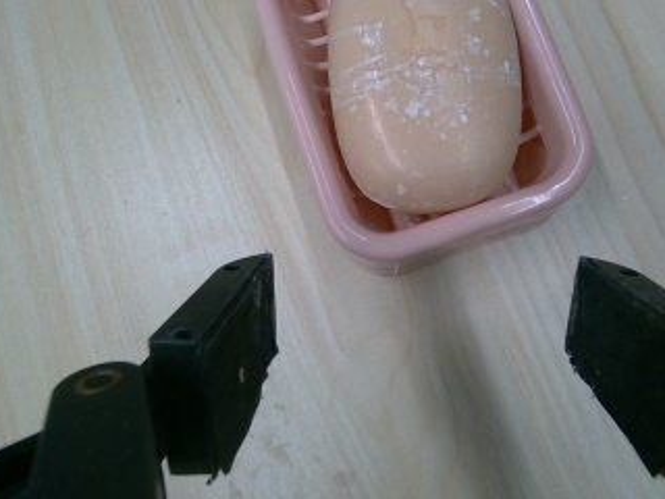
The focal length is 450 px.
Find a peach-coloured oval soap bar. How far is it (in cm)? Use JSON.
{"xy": [424, 77], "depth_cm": 12.3}
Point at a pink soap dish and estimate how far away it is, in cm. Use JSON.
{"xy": [395, 242], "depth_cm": 12.9}
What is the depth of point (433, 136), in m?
0.122
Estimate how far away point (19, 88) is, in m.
0.186
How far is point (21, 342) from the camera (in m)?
0.172
